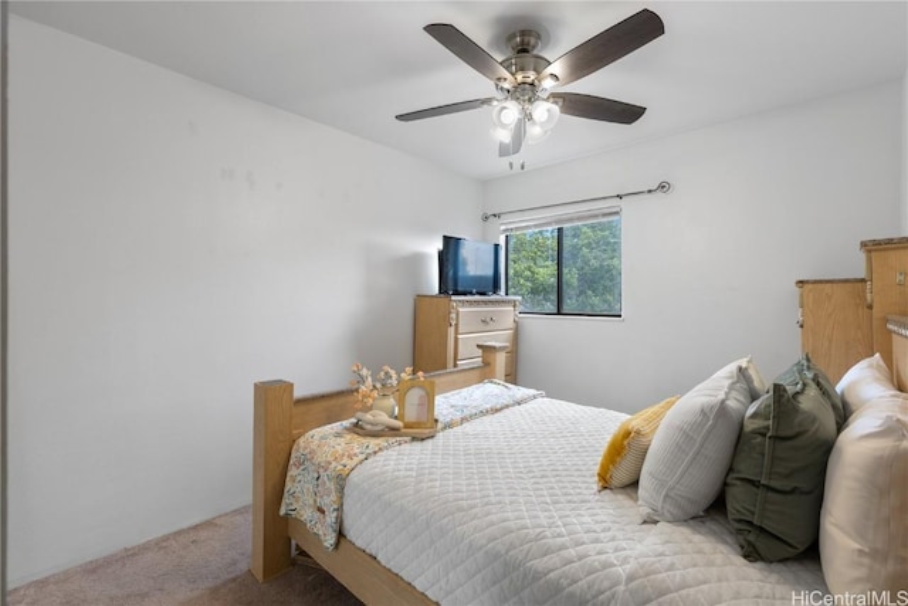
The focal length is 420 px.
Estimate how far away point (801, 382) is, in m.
1.207
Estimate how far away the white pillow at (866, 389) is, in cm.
124.2
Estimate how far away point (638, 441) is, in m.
1.319
